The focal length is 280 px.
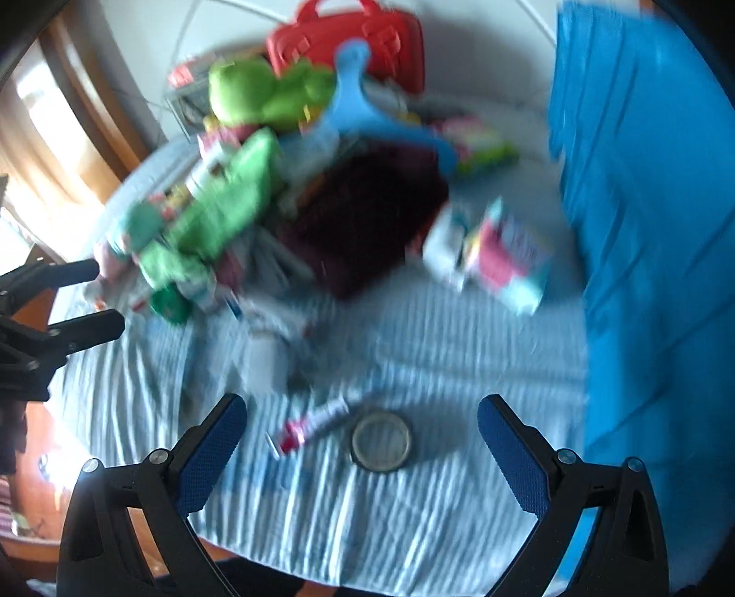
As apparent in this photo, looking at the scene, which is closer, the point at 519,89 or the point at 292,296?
the point at 292,296

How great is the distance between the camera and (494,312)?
0.257 meters

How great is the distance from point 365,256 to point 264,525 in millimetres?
270

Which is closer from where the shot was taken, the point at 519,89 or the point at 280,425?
the point at 280,425

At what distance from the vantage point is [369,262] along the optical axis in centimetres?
25.4

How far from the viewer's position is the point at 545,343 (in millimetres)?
235

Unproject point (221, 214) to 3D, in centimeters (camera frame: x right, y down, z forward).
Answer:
(-13.4, -8.6, 22.9)

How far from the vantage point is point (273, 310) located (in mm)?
249

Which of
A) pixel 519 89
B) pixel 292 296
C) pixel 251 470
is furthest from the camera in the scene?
pixel 519 89

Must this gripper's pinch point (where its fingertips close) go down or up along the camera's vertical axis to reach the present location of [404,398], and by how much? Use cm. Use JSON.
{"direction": "down", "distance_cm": 4.3}

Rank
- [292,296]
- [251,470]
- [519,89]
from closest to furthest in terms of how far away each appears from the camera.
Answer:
[251,470]
[292,296]
[519,89]

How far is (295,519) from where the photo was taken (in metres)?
0.191

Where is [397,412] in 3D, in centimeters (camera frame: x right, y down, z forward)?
(2.8, 9.1, 23.0)

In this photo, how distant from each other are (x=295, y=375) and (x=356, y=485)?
0.380ft

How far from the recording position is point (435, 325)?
10.25 inches

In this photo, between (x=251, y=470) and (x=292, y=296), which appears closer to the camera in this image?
(x=251, y=470)

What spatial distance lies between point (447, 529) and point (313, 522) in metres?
0.115

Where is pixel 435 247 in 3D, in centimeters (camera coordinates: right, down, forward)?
(6.4, -5.5, 24.8)

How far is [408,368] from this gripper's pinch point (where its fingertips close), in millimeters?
123

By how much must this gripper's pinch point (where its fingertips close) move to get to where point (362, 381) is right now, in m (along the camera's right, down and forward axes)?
(-0.003, 0.030, 0.116)

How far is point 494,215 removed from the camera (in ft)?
0.762

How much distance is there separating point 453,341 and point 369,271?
0.101 metres

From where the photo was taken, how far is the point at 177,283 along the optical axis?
24.1 cm

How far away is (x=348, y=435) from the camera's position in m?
0.226

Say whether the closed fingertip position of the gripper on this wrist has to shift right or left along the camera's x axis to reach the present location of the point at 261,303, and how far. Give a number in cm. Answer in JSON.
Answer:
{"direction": "left", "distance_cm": 9.7}

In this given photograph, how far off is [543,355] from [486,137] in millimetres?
312

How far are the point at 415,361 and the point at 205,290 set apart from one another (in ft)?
0.714
